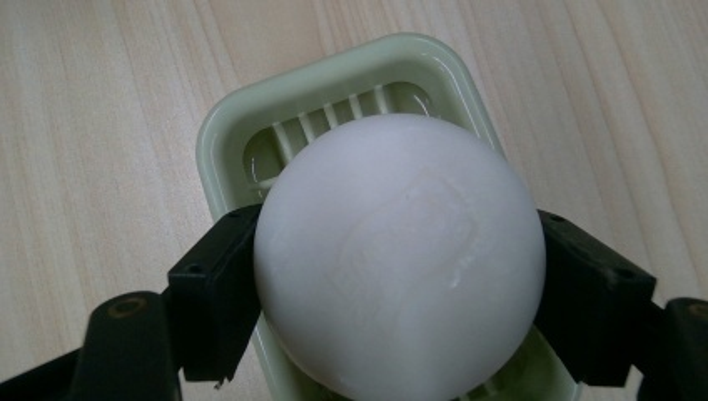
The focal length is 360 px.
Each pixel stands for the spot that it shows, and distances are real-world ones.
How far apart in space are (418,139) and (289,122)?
0.056 metres

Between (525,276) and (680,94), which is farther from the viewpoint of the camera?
(680,94)

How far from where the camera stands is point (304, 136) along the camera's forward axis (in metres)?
0.118

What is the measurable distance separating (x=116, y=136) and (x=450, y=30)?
13.7 cm

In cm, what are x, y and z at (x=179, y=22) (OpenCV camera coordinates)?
(-7.0, -7.1, 14.5)

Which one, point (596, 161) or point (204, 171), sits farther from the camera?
point (596, 161)

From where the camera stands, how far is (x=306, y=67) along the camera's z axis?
0.107 meters

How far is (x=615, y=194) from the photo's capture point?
13.6cm

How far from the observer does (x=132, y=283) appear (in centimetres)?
13.7

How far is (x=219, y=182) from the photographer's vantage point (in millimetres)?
104

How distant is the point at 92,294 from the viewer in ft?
0.449

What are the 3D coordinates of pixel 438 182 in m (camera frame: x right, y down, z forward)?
(0.016, -0.003, 0.071)

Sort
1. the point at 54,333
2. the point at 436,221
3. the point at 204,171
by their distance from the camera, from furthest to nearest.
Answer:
the point at 54,333 > the point at 204,171 > the point at 436,221

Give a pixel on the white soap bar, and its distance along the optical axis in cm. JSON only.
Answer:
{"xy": [399, 254], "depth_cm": 6.8}

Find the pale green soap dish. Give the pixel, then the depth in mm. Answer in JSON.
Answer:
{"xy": [219, 132], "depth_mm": 105}

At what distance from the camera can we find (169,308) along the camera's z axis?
65 mm

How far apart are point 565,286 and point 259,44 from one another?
0.133 meters

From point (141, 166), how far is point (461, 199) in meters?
0.126

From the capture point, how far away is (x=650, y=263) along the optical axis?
0.438 ft
